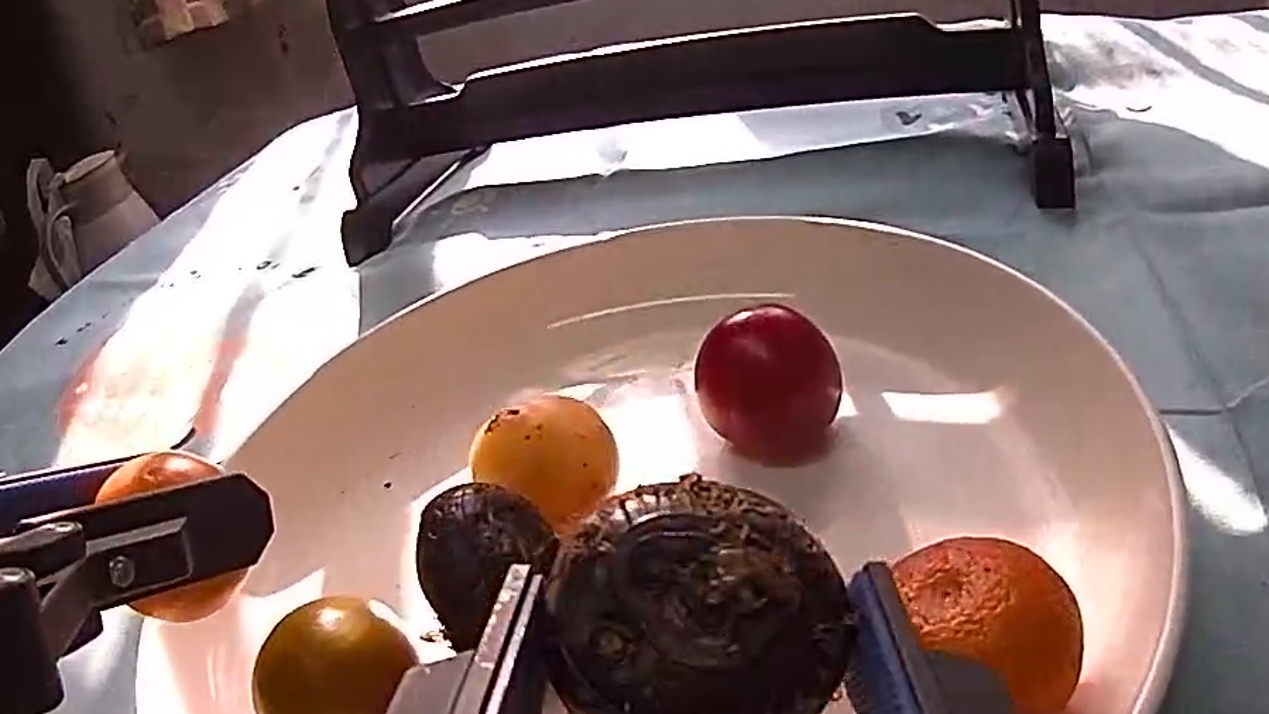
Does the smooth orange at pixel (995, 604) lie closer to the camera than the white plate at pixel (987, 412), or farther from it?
Closer.

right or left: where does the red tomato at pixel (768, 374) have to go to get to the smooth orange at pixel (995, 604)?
Right.

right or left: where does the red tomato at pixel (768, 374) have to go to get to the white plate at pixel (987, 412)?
Right.

